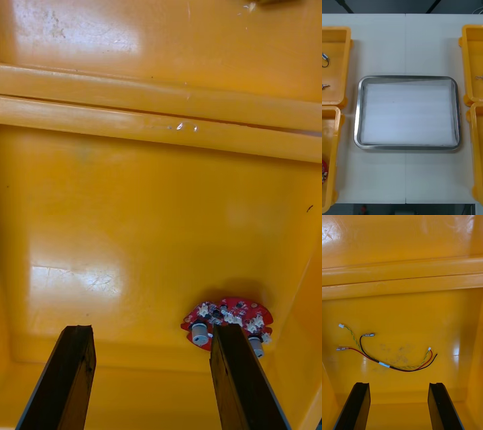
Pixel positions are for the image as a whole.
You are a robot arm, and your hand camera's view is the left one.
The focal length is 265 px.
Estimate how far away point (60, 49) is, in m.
0.191
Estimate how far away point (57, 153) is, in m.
0.217
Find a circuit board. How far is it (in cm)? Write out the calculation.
Pixel: (228, 315)
Opposite edges: (185, 318), (271, 331)
Size in pixels = √((271 − 185)² + (331 − 318)²) = 87 px
Actual size ≈ 9.4 cm
Depth = focal length × actual size ÷ size in pixels = 265 × 9.4 ÷ 87 = 28.6 cm
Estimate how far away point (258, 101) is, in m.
0.145
